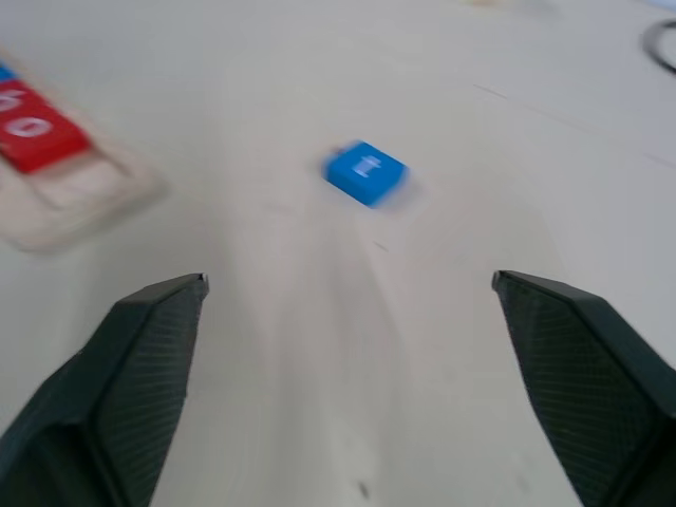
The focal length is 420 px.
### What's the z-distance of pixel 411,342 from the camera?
15.8 cm

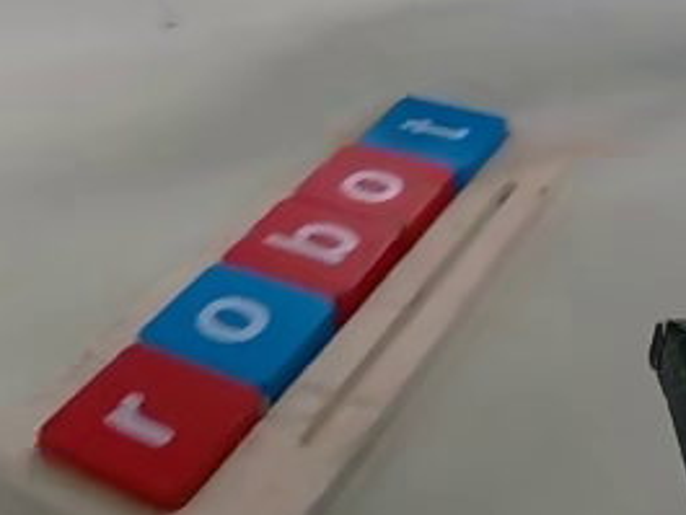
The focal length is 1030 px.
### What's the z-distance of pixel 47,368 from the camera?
21.6 cm

